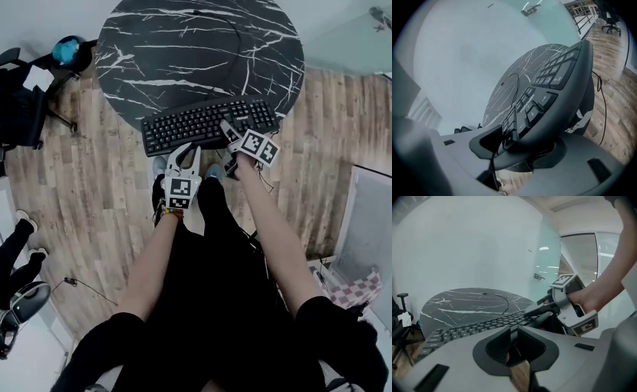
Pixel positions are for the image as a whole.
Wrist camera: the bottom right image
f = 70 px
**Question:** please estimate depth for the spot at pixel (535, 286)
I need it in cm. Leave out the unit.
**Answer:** 116.9

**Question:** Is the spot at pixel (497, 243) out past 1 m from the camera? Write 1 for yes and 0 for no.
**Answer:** 0

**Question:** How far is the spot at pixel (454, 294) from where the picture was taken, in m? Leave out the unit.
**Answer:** 0.393

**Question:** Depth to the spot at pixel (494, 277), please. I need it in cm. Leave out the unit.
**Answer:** 80.5

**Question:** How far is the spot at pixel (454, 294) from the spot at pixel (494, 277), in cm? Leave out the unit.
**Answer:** 49.9

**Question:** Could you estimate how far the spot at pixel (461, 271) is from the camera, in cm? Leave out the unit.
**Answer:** 59.5

